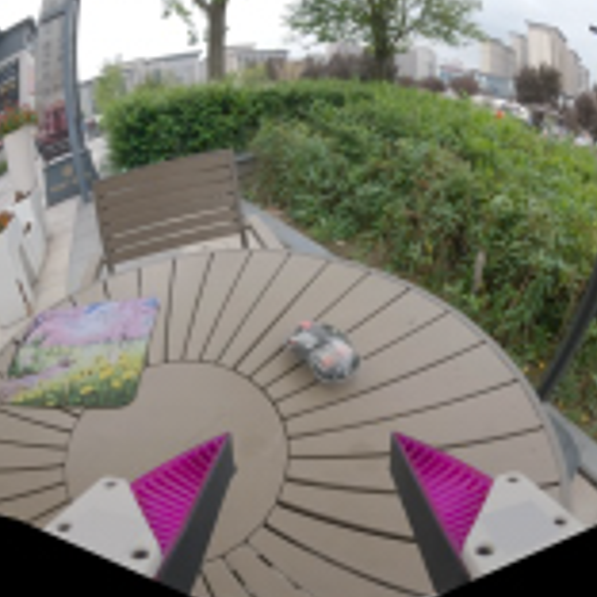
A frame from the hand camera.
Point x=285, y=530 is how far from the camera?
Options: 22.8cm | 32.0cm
22.8cm

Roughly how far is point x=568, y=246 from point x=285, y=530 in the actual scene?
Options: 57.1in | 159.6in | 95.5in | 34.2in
57.1in

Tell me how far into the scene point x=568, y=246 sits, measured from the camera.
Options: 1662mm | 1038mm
1038mm

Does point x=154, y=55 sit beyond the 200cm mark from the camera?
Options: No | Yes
Yes

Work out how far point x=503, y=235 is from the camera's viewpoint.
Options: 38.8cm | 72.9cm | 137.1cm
137.1cm

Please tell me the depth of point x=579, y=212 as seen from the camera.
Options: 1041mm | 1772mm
1041mm

